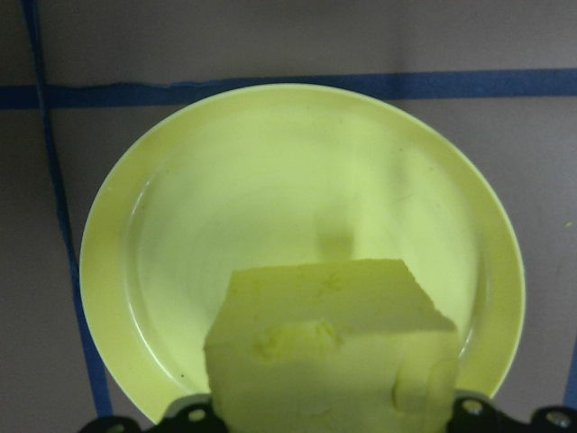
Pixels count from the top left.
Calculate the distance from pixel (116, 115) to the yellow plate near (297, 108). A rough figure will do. About 3 inches apart.
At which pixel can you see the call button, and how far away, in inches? No call button in view, so I can't say.
